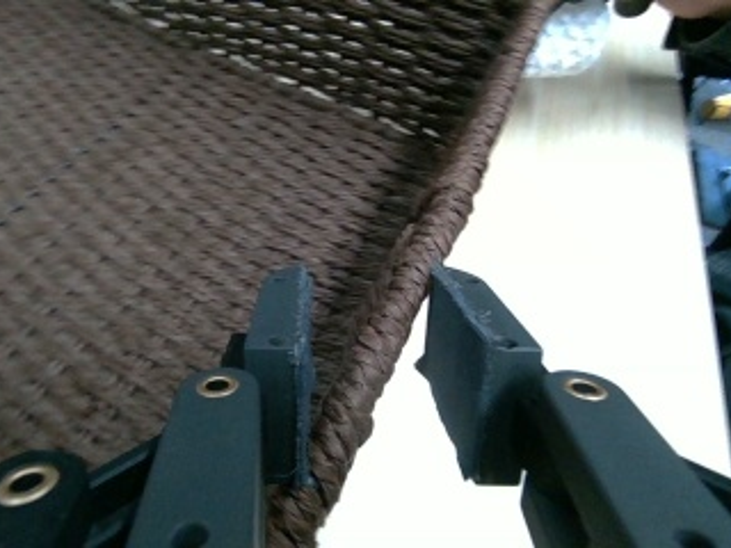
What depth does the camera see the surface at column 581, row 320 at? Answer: 263 mm.
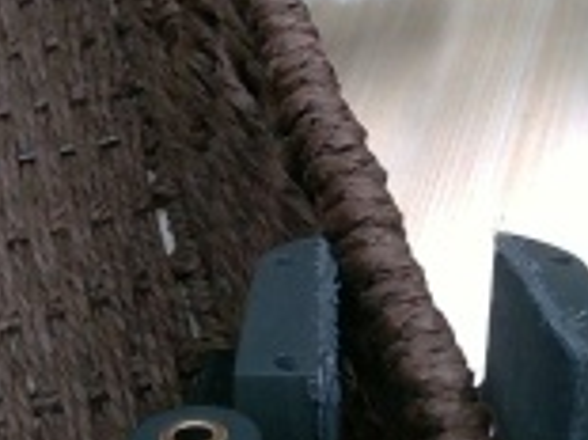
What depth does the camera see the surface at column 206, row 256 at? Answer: 213 mm.
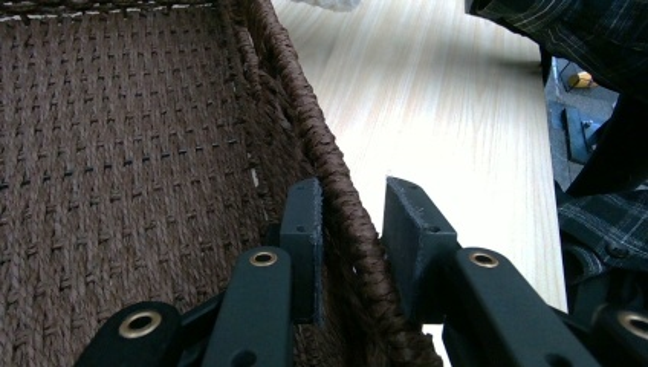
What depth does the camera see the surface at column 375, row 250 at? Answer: 93 mm.
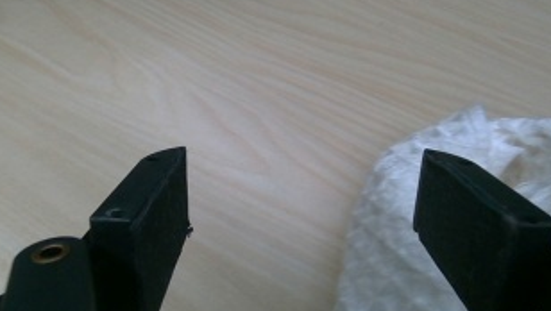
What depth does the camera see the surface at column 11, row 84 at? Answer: 214 mm.
